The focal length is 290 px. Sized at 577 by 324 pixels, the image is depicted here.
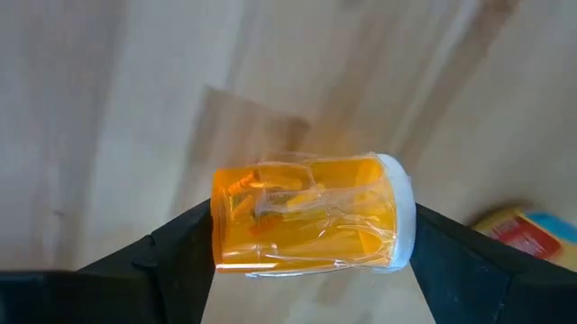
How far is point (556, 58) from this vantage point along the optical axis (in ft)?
0.40

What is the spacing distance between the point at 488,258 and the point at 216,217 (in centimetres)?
7.2

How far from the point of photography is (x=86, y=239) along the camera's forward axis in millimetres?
126

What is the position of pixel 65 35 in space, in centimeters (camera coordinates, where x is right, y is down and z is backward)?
(-7.2, -4.1, -9.2)

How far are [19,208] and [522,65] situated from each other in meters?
0.21

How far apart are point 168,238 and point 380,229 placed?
6.0cm

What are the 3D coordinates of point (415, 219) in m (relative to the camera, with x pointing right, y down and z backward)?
(0.039, 0.017, -0.091)

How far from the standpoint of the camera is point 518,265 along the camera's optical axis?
6.2cm

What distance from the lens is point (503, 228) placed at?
0.15m

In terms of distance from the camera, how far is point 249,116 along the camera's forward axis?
114 mm

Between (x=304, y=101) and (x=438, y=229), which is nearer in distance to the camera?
(x=438, y=229)

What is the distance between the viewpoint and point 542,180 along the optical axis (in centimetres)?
15.2

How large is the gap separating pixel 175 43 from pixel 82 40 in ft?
0.09

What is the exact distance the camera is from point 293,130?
0.12 metres

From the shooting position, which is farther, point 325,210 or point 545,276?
point 325,210

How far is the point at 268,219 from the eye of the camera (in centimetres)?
8.9

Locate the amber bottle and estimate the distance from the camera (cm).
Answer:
(306, 216), 8.9 cm

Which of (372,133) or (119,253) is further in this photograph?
(372,133)
